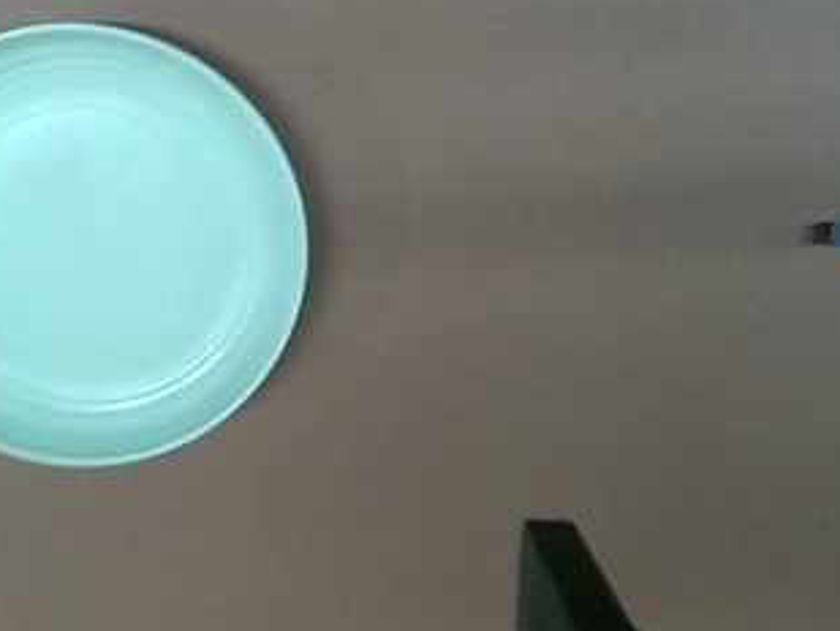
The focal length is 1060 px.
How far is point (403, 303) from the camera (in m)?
0.495
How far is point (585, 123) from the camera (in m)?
0.480
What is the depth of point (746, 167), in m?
0.487
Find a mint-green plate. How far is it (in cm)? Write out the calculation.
Position in the image: (80, 216)
Edge pixels: (76, 25), (76, 463)
Size in pixels = 463 - 25 = 438 px
True size ≈ 19.7 cm
Distance = focal length * true size / size in pixels = 1060 * 19.7 / 438 = 47.7 cm
